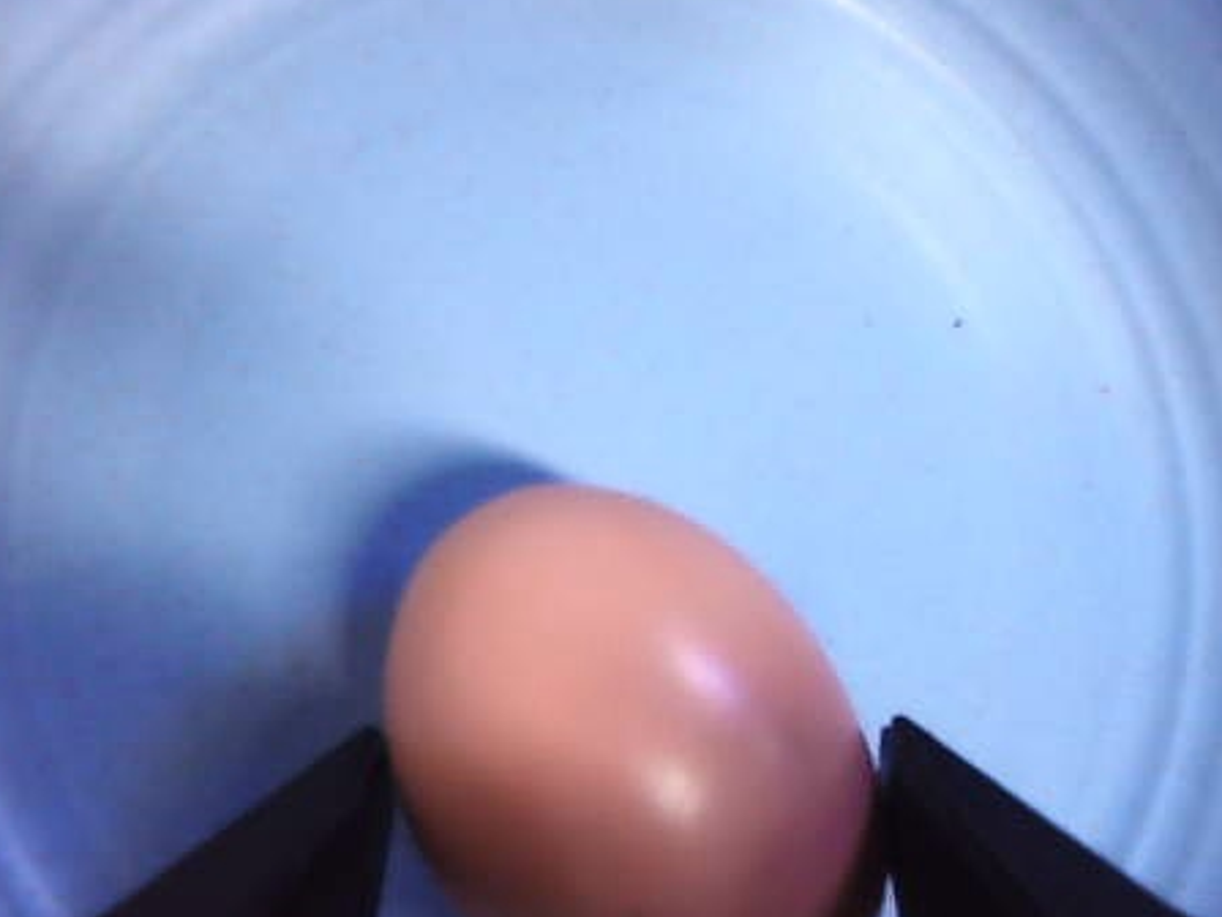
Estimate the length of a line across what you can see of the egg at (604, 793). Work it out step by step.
True size ≈ 3.9 cm
Opposite edges: (446, 889), (825, 661)
Apparent size = √((825 − 446)² + (889 − 661)²) = 442 px
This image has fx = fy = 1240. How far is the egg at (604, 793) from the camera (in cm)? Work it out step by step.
Depth = focal length × true size ÷ apparent size = 1240 × 3.9 ÷ 442 = 10.9 cm
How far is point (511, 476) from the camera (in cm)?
15.6
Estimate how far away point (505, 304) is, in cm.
16.0
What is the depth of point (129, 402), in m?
0.143
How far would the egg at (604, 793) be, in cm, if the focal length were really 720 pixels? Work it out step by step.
Depth = focal length × true size ÷ apparent size = 720 × 3.9 ÷ 442 = 6.4 cm
